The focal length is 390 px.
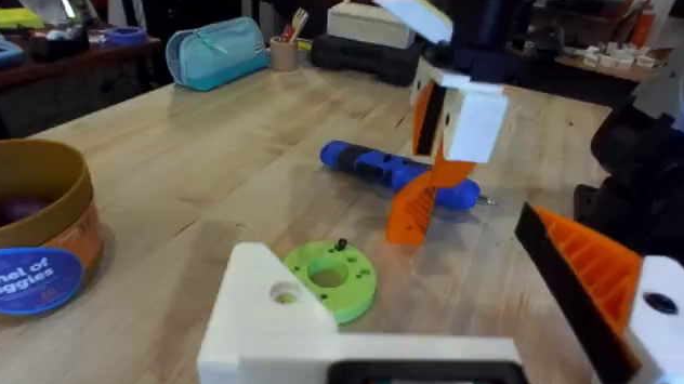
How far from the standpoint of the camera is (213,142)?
594 mm

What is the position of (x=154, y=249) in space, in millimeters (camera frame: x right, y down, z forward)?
(-192, 59, 400)

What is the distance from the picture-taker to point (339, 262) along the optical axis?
37.6 cm

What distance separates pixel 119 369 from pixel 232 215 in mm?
197

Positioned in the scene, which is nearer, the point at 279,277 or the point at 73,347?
the point at 279,277

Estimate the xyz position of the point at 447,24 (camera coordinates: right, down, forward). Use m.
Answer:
(0.075, -0.119, 0.281)

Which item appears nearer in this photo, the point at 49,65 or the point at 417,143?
the point at 417,143

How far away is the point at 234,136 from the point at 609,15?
5.995 ft

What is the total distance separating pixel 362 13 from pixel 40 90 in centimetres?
253.8

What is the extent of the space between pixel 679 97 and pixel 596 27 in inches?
68.77

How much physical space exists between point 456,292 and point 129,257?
0.323m

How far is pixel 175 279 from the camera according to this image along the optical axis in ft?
1.212

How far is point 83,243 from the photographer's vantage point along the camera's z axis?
340 millimetres

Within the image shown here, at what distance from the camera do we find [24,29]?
1.363 metres

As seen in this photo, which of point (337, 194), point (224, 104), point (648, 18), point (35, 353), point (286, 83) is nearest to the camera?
point (35, 353)

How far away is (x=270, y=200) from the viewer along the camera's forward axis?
19.02 inches

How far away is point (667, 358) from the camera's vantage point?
0.091m

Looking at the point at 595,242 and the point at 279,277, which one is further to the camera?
the point at 595,242

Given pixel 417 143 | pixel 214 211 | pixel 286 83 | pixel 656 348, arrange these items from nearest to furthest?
pixel 656 348 < pixel 417 143 < pixel 214 211 < pixel 286 83

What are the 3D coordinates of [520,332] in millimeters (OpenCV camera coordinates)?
(158, 125, 350)

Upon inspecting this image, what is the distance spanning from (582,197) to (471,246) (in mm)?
208

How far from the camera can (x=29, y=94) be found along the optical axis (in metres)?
2.417

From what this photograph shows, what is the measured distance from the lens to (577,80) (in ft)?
5.473
